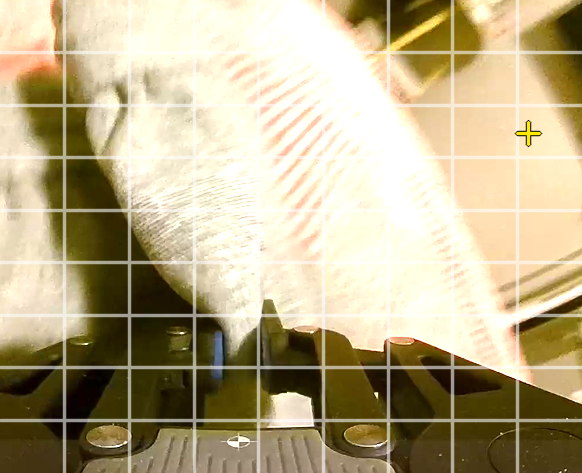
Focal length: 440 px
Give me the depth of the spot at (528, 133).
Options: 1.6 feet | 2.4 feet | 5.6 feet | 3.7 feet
5.6 feet
